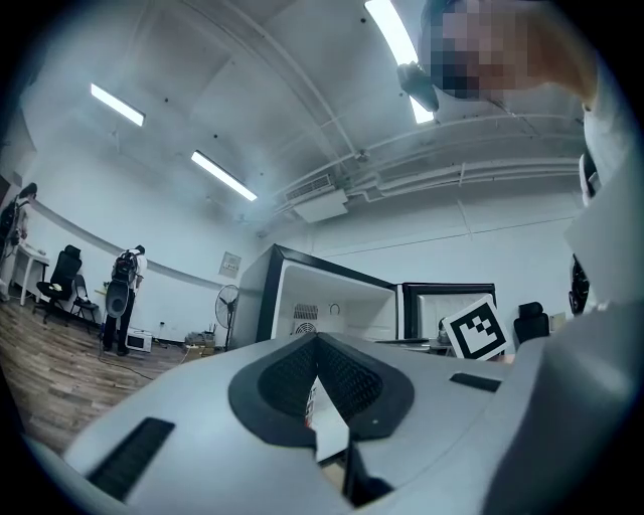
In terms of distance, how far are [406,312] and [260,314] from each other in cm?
40.1

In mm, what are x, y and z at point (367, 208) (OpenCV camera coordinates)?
(913, -962, 2850)

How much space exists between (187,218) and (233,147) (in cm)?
185.9

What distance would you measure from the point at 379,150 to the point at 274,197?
2265 mm

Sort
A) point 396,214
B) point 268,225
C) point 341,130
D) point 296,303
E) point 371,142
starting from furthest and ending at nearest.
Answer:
point 268,225 → point 396,214 → point 371,142 → point 341,130 → point 296,303

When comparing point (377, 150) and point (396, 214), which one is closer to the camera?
point (377, 150)

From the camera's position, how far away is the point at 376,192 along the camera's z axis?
2239 mm

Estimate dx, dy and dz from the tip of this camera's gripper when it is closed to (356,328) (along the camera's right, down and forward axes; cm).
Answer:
(11.9, 20.5, 40.2)

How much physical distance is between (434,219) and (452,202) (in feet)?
1.600

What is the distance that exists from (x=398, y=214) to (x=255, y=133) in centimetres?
276.4

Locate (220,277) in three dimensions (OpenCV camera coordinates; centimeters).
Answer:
(-242.7, 48.0, 325.7)

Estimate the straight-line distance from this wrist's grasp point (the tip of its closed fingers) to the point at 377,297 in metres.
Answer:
0.404

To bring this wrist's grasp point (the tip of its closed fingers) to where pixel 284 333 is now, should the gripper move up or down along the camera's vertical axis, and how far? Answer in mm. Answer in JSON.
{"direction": "down", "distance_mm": 177}

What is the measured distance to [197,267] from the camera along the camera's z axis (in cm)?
281.5

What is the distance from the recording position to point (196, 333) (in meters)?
2.597

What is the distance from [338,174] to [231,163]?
201.7cm

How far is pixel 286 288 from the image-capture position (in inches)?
16.52

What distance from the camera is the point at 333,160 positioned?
220.3cm

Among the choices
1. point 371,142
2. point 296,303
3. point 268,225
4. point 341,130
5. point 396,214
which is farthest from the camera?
point 268,225

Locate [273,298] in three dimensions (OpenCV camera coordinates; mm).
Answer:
(-75, 64, 226)

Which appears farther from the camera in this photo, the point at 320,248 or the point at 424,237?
the point at 320,248

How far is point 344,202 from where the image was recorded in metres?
2.519

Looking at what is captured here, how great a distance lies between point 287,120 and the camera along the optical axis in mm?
1729

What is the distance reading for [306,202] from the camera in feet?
8.528

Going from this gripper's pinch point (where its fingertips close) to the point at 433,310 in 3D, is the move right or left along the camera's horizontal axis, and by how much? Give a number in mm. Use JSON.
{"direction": "right", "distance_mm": 335}

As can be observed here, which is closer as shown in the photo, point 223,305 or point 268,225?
point 223,305

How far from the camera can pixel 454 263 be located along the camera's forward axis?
5.830ft
